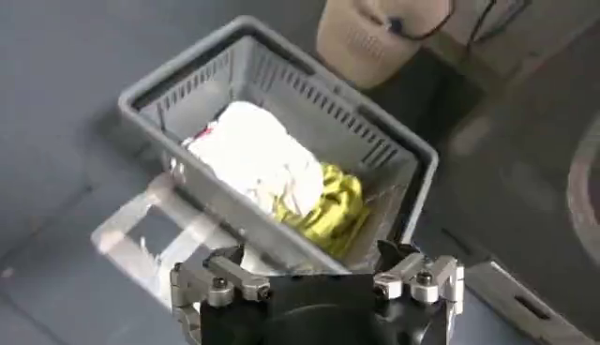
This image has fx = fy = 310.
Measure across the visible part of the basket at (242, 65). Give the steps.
Real size ≈ 42.1 cm
Edges: (164, 63), (389, 232)
Size in the image = √((389 - 164)² + (232 - 63)²) = 281 px
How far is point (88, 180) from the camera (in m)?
0.557
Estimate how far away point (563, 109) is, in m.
0.389
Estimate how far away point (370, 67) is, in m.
0.823
